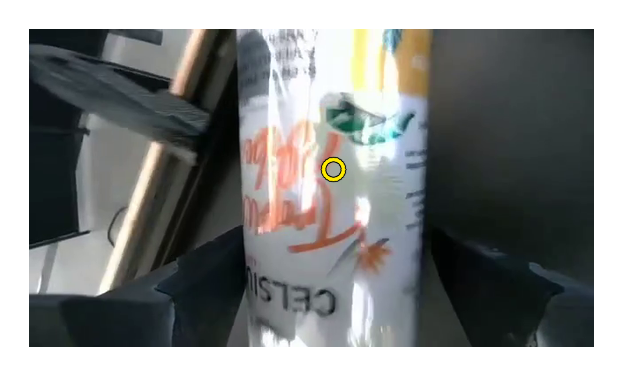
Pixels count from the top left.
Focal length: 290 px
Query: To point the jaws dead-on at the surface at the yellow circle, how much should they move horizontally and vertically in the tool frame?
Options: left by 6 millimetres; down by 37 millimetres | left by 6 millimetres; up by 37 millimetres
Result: left by 6 millimetres; up by 37 millimetres
